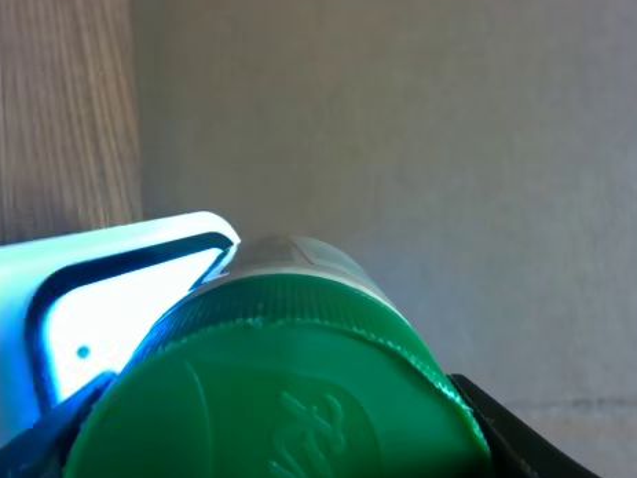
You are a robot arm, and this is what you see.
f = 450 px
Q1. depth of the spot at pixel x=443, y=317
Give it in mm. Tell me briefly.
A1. Its depth is about 210 mm.

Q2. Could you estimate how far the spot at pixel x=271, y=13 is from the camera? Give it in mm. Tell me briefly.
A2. I'd estimate 248 mm.

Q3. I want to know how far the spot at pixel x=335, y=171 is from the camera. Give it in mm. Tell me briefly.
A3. Maybe 230 mm.

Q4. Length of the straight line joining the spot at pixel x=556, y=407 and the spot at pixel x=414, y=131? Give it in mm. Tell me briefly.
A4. Estimated: 137 mm.

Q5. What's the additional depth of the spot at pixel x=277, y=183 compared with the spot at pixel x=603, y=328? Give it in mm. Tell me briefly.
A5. Close to 48 mm.

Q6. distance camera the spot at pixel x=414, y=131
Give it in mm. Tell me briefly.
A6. 220 mm from the camera.

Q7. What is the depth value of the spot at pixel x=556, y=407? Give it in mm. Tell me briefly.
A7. Its depth is about 194 mm.

